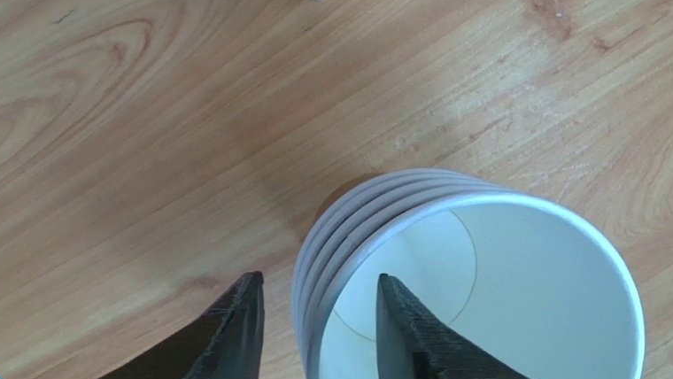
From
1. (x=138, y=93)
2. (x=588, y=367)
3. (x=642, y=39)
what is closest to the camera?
(x=588, y=367)

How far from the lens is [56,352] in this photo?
0.28 metres

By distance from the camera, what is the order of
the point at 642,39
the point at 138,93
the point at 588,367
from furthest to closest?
the point at 642,39
the point at 138,93
the point at 588,367

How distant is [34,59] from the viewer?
0.26m

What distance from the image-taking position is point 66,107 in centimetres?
26.2

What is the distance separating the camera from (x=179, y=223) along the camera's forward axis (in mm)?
276

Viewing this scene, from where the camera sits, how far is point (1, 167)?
0.26 m

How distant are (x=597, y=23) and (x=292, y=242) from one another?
0.18 m

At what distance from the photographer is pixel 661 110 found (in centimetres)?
29.5

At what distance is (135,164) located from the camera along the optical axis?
10.60 inches

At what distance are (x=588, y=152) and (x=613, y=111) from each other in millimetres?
24

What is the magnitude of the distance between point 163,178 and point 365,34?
117 millimetres

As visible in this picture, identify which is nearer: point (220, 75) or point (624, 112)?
point (220, 75)

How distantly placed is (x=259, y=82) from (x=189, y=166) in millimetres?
51

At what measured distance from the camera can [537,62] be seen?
0.933 ft

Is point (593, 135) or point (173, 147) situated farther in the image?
point (593, 135)

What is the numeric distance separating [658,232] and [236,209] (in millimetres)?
221

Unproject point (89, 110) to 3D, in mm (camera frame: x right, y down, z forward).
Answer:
(-114, -36, 263)

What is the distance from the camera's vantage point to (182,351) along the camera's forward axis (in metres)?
0.09

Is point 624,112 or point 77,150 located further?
point 624,112

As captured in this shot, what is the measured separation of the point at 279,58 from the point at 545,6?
0.424 ft

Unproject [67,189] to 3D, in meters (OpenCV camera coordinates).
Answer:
(-0.127, 0.000, 0.267)

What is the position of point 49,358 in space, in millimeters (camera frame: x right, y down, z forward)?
(-144, 84, 278)
